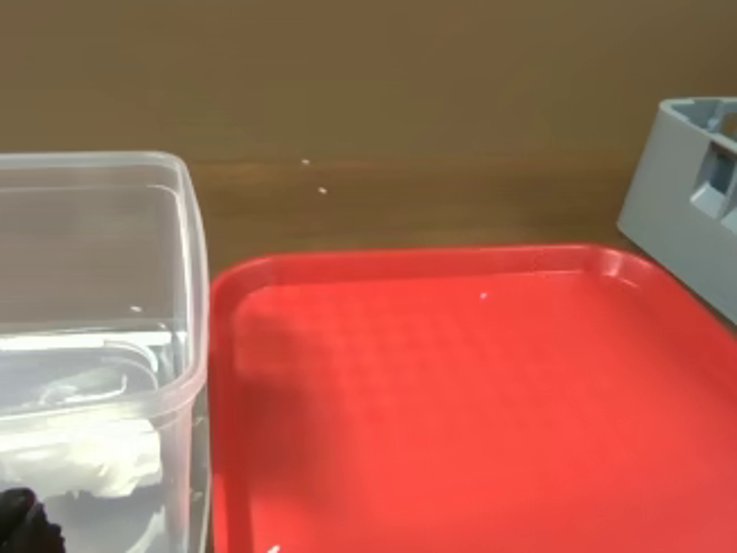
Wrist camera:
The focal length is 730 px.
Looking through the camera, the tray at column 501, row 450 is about 0.349 metres away.
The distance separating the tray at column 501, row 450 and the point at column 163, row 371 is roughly 0.175 metres.
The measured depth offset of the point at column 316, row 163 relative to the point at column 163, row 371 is 0.248 metres.
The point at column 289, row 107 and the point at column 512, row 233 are 0.212 metres apart.
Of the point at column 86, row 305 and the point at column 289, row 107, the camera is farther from the point at column 289, row 107.
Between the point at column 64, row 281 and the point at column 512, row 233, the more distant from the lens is the point at column 512, row 233.
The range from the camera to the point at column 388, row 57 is 0.605 metres.
